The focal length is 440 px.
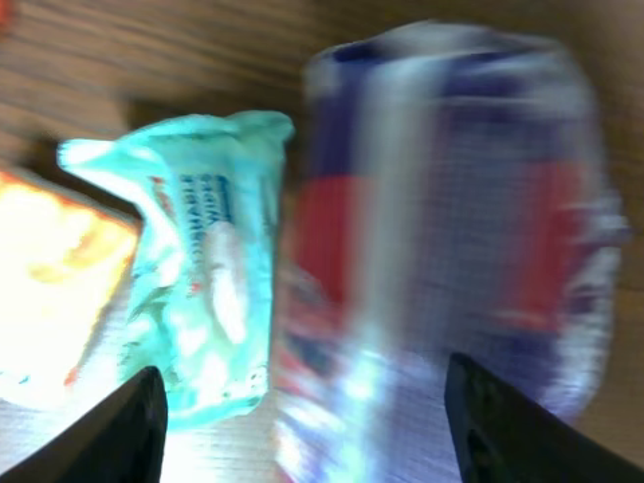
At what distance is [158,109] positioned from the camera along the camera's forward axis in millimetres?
171

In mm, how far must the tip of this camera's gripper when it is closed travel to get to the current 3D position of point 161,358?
73

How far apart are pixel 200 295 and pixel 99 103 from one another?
0.088 meters

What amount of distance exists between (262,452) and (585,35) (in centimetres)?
25.1

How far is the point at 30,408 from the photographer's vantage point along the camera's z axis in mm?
173

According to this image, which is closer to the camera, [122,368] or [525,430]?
[525,430]

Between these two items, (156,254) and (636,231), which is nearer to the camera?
(156,254)

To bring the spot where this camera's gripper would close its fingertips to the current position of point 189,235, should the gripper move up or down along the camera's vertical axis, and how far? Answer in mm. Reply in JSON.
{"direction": "up", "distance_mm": 36}

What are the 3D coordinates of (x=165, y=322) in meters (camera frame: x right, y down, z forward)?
(-0.054, 0.028, 0.147)

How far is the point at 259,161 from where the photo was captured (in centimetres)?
15.8

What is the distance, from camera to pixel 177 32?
16.9 cm

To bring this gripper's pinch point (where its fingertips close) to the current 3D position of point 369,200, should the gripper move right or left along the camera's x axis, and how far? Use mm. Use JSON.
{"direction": "right", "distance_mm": 20}

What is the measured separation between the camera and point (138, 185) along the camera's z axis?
0.137m

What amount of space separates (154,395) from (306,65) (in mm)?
148

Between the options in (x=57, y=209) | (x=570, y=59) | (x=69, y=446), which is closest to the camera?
(x=69, y=446)

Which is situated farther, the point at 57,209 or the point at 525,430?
the point at 57,209

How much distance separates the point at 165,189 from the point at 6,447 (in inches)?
5.28

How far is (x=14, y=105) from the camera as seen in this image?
0.157 m

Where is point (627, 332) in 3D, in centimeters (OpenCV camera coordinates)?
(16.5, 4.9, 24.5)

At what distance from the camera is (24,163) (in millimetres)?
161

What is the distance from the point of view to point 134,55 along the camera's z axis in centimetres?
16.6

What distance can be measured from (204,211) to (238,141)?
0.031m

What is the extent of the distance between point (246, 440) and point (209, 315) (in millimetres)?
84

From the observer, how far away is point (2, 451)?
172 millimetres

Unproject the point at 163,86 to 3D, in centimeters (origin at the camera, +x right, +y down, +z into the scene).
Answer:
(-6.4, -6.2, 17.0)

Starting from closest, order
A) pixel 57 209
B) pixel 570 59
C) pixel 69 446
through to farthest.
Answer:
pixel 69 446 < pixel 57 209 < pixel 570 59

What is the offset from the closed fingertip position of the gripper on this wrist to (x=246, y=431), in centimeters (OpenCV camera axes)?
(-2.9, 5.2, 10.2)
